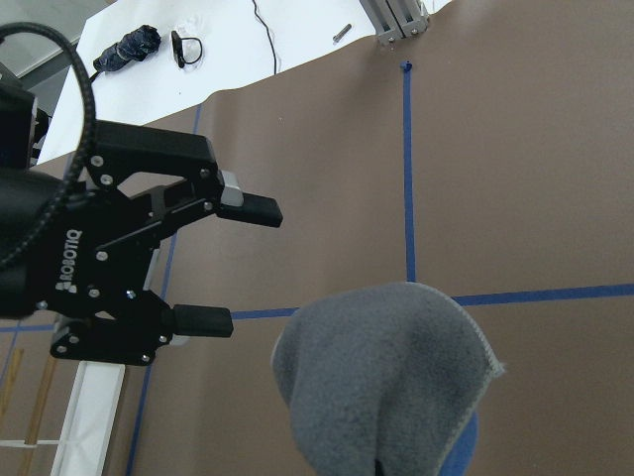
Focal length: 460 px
Question: In this photo, does the point at <354, 329> lie less than 12 cm from the point the shot was taken from?
Answer: no

Question: how far away is the point at <593, 92> from the camera in this shot
In centimeters, please.
Answer: 47.5 cm

Question: distance camera the point at <599, 37>
In centimeters, please.
Answer: 49.2 cm

Question: How far is the point at <601, 211> from the point at <599, 37>? In centimeters, please.
Answer: 20.4 cm

Question: What's the camera's distance to the point at <538, 351>? In centimeters, please.
Answer: 41.8 cm

Question: Find the depth of the point at <601, 211>. In centimeters, please.
Answer: 43.2 cm

